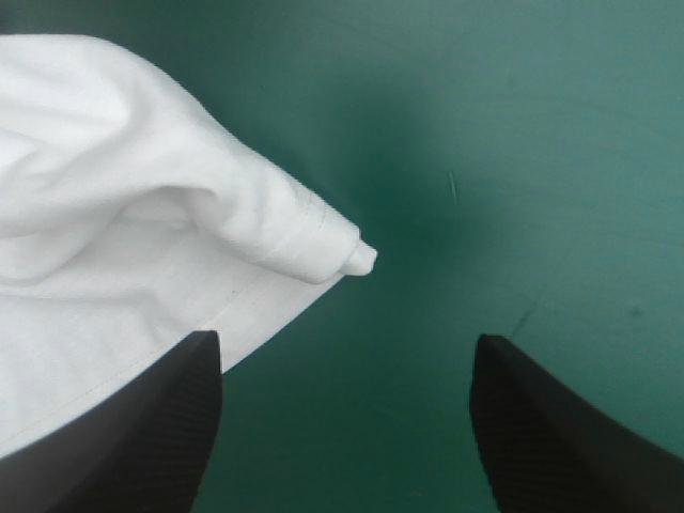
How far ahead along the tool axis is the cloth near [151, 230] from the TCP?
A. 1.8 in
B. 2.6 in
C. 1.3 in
B.
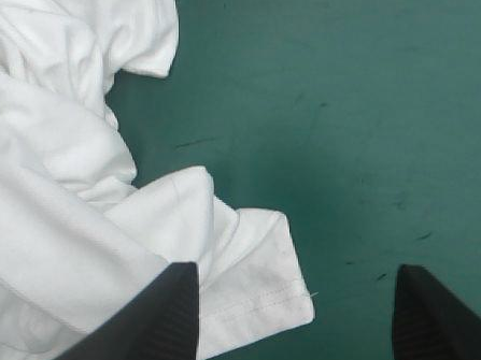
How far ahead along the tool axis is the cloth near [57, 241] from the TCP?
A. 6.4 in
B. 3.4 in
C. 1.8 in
B.
